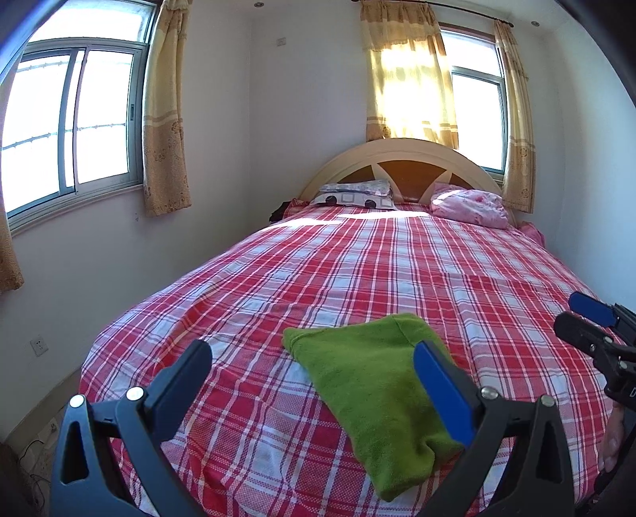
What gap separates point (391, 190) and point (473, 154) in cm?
82.3

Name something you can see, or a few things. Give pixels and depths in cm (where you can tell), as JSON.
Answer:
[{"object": "arched headboard", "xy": [401, 159], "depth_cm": 164.7}, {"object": "small green garment", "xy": [369, 381], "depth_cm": 25.0}, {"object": "red plaid bed", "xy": [357, 270], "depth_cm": 67.0}, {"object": "window", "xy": [67, 123]}, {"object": "patterned pillow", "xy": [355, 195], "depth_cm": 158.9}]

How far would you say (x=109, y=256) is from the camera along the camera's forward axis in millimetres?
964

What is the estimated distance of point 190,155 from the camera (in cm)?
138.4

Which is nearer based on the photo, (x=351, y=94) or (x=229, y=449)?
(x=229, y=449)

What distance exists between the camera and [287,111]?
1807 mm

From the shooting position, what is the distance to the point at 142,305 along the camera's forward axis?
0.522 m

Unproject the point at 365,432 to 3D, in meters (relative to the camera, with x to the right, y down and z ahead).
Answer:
(0.054, 0.162, 0.200)

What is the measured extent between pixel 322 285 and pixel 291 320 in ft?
0.523

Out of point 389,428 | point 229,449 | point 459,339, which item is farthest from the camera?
point 459,339

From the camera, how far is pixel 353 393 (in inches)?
9.60

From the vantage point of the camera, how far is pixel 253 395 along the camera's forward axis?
300mm

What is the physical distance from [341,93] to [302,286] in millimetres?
1848

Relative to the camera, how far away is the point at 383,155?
1.687 m

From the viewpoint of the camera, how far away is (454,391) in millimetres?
67

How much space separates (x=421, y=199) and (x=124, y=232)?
2051 mm

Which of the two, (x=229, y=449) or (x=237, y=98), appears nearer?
(x=229, y=449)

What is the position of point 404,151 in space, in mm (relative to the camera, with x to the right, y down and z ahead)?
(722, -920, 1617)
